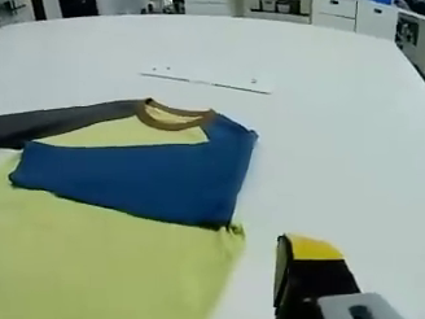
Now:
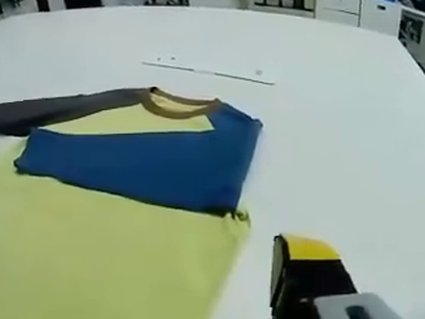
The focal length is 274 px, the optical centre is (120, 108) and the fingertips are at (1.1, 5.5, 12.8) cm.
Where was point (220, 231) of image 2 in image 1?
[215, 245]
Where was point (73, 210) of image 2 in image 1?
[67, 224]
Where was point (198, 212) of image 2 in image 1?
[193, 225]
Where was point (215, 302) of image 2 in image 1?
[211, 314]
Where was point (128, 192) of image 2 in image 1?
[123, 206]
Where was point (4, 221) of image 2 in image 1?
[0, 234]
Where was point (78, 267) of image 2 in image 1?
[73, 282]
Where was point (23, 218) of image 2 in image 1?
[19, 232]
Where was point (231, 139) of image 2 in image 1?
[226, 151]
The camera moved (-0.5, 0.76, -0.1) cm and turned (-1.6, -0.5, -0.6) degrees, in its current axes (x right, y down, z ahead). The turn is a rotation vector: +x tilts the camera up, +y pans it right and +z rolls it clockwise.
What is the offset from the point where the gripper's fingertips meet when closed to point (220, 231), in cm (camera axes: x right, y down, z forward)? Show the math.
In image 1: (215, 245)
Lens distortion: too large to triangulate
Depth by eye ~ 24.2 cm
Right of the camera ~ 10.1 cm
Down from the camera ~ 12.3 cm
Offset = (right, down, depth) - fingertips = (10.1, 12.3, 24.2) - (1.1, 5.5, 12.8) = (9.0, 6.8, 11.4) cm
Between the fingers? no
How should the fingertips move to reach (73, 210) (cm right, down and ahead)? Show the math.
In image 1: (67, 224)
Lens distortion: too large to triangulate
Depth by eye ~ 30.0 cm
Right of the camera ~ -5.5 cm
Down from the camera ~ 11.9 cm
Offset = (right, down, depth) - fingertips = (-5.5, 11.9, 30.0) - (1.1, 5.5, 12.8) = (-6.6, 6.4, 17.2) cm
Between the fingers? no
